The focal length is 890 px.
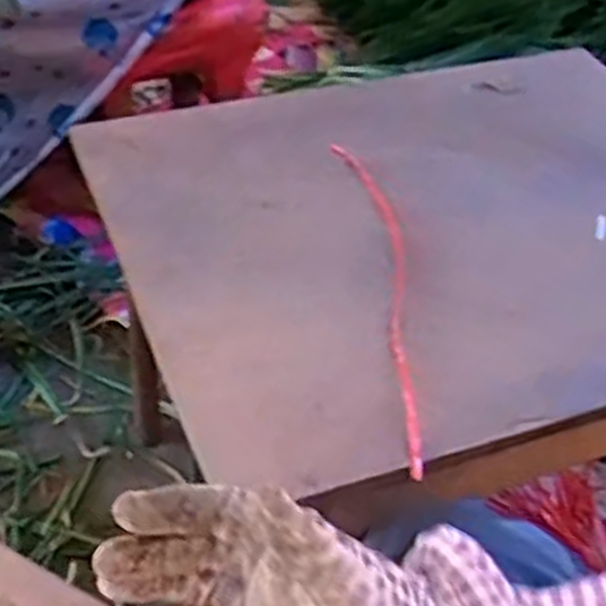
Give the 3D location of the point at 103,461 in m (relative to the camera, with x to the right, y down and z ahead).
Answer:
(-0.238, 0.192, 1.066)

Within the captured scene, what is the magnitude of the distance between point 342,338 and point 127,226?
8.11 inches

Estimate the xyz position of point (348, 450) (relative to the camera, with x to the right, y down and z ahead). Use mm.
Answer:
(31, 99, 591)

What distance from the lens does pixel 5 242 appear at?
130.0 centimetres

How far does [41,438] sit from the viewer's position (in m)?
1.082

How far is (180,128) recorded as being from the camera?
86.4 cm

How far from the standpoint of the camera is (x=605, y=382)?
0.644m

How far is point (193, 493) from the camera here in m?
0.360

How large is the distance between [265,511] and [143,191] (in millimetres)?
515

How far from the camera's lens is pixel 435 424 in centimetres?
61.3

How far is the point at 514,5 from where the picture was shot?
1532mm

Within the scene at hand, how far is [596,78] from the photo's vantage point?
0.961 m

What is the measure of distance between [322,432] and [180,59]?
0.795m

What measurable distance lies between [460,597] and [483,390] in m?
0.315

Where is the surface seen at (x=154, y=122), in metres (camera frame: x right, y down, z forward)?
(-0.142, -0.171, 0.878)

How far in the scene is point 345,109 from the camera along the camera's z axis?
90.3cm

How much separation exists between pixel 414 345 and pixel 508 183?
237 millimetres

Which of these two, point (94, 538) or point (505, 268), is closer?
point (505, 268)
